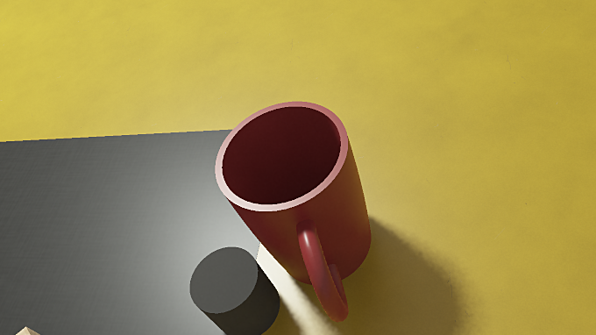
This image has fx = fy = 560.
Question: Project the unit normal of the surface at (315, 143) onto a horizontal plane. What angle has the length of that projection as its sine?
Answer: 88°

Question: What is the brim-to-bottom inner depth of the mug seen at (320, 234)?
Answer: 91 millimeters

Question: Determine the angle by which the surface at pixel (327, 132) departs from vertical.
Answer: 1°

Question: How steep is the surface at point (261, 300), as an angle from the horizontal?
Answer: 90°

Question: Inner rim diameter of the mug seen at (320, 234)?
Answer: 64 millimeters

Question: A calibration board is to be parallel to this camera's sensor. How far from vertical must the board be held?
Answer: 49°

